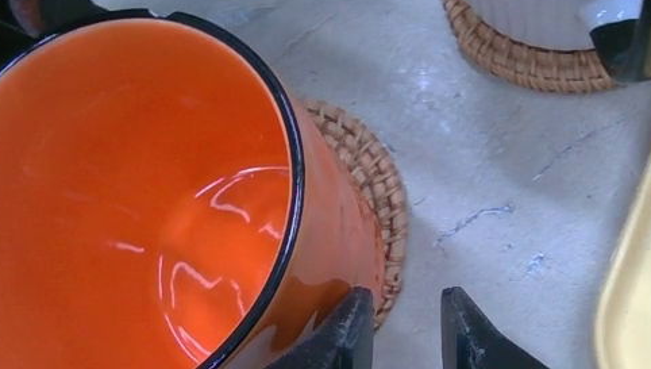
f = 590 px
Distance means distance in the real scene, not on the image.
Q: distance between the spot at x=111, y=179 and the spot at x=438, y=176? Answer in a sentence. The spot at x=438, y=176 lies at a distance from the spot at x=111, y=179 of about 101 mm.
Q: distance between the spot at x=64, y=343 and the spot at x=20, y=76? Answer in a sentence. The spot at x=20, y=76 lies at a distance from the spot at x=64, y=343 of about 64 mm.
Q: distance between the spot at x=305, y=192 and the spot at x=373, y=225? Answer in a sentence. The spot at x=373, y=225 lies at a distance from the spot at x=305, y=192 of about 74 mm.
Who is nearer to the camera, the spot at x=509, y=122 or the spot at x=305, y=192? Answer in a sentence. Measured from the camera, the closer of the spot at x=509, y=122 and the spot at x=305, y=192 is the spot at x=305, y=192.
Compared with the spot at x=438, y=176, is the spot at x=20, y=76 closer to the camera? Return a boolean. True
Estimate depth: the spot at x=64, y=343. Answer in a sentence. The scene depth at the spot at x=64, y=343 is 152 mm.
Can you tell if the spot at x=373, y=225 is more than 110 mm away from the camera? Return a boolean. True
